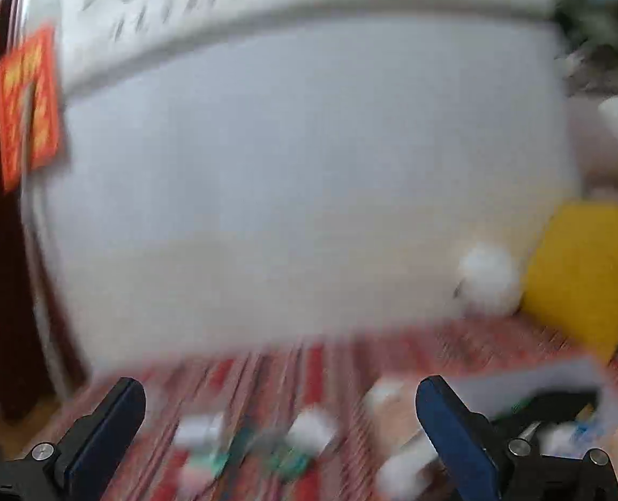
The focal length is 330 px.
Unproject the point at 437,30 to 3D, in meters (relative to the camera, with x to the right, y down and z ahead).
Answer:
(0.359, -0.608, 0.708)

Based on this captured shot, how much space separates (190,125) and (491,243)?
0.856 meters

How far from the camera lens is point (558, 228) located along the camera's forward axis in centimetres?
72.7

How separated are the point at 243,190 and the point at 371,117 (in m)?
0.370

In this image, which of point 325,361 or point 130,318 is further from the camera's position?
point 130,318

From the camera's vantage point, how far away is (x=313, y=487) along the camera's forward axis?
0.379 m

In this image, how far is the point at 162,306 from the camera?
0.881 meters

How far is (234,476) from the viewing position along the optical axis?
418mm

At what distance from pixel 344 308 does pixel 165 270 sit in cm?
50.2

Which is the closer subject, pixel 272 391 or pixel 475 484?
pixel 475 484

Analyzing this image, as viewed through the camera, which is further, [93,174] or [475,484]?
[93,174]

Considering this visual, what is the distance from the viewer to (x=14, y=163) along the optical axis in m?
0.750

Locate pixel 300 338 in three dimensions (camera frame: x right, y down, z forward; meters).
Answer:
(-0.021, 0.239, 0.883)

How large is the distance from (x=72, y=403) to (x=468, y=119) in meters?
1.316

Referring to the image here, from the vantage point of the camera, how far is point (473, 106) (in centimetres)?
74.5

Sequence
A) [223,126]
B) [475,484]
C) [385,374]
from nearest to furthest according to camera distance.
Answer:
1. [475,484]
2. [385,374]
3. [223,126]

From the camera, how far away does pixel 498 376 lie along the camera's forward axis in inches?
14.84

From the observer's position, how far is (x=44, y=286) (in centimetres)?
86.2

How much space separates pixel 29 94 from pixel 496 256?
1504 millimetres

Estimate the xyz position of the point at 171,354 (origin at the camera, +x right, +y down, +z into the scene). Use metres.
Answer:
(-0.416, 0.312, 0.908)

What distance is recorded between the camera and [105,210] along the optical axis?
0.831 m

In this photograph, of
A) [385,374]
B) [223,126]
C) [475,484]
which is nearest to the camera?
[475,484]

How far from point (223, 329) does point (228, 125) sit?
550 mm
